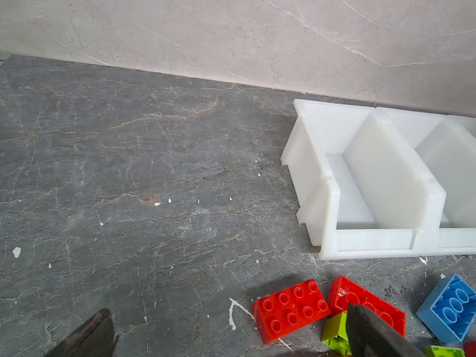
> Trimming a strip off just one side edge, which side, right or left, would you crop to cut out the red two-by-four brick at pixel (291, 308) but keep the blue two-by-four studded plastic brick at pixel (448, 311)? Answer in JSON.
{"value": "left"}
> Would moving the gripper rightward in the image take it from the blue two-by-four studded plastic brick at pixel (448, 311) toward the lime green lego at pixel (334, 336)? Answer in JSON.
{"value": "no"}
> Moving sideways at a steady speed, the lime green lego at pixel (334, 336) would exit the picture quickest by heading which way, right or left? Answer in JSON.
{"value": "right"}
